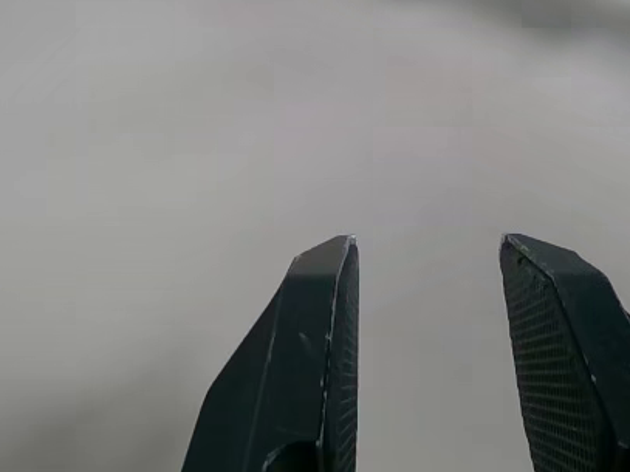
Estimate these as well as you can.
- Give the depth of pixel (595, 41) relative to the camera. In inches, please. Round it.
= 12
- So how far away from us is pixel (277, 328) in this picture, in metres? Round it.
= 0.07
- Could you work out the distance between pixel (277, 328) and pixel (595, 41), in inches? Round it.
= 12
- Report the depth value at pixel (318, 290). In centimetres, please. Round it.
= 8
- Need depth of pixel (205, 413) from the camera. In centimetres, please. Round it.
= 7
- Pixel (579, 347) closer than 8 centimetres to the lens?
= yes
